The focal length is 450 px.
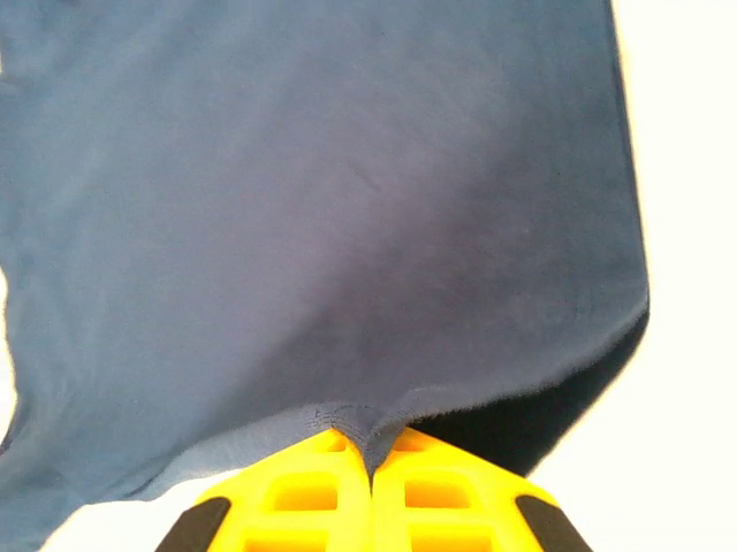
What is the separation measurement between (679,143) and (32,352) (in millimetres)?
501

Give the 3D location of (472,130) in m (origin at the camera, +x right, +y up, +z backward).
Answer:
(0.052, 0.070, -0.213)

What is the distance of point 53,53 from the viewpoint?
39.1 centimetres

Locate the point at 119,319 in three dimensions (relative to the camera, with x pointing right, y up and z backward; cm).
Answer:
(-19.2, -3.3, -35.5)

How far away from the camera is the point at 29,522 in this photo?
0.383m

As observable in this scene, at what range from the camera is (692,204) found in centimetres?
16.5

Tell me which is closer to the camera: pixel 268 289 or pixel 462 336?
pixel 462 336

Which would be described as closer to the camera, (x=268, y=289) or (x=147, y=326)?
(x=268, y=289)

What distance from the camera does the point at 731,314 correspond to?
160 millimetres

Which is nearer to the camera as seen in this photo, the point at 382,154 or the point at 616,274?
the point at 616,274

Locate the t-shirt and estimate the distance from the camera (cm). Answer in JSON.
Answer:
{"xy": [323, 207], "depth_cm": 25.9}

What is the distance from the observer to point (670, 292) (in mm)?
170

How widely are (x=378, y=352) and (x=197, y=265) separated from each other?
0.486 ft

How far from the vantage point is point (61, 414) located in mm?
388

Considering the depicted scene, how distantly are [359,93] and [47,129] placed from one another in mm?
322

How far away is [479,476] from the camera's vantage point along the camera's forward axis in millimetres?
68

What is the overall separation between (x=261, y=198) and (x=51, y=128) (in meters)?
0.255

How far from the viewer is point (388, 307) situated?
24.3 centimetres
